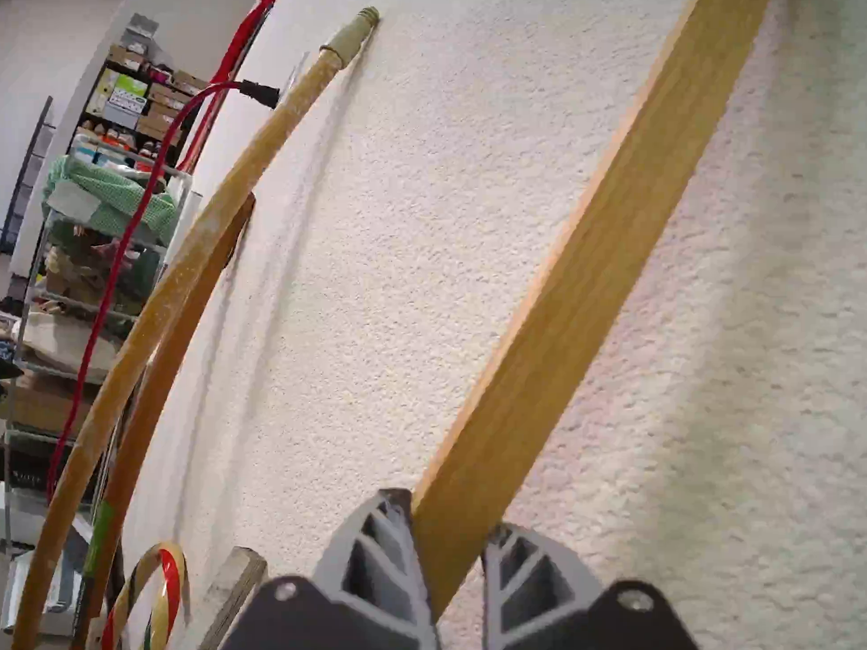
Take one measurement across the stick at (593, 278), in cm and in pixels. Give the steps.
True size: about 2.2 cm
Opposite edges: (548, 254), (627, 297)
Size in the image = sqrt((627 - 548)^2 + (297 - 254)^2) = 90 px
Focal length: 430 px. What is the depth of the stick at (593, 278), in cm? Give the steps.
Distance from the camera = focal length * true size / size in the image = 430 * 2.2 / 90 = 10.5 cm
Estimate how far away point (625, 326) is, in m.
0.136
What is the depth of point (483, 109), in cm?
21.7
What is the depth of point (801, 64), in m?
0.106
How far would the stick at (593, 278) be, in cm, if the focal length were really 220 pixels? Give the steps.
Distance from the camera = focal length * true size / size in the image = 220 * 2.2 / 90 = 5.4 cm
